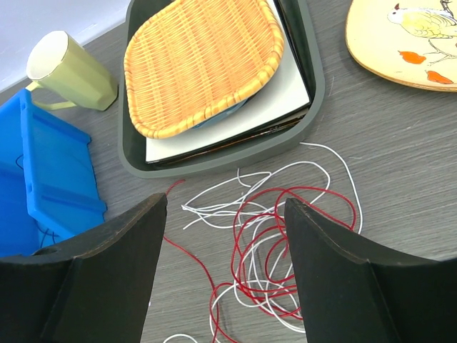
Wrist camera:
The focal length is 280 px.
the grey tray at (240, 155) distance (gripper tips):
0.13 m
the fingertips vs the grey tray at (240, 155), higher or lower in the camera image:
lower
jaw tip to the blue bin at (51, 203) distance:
0.27 m
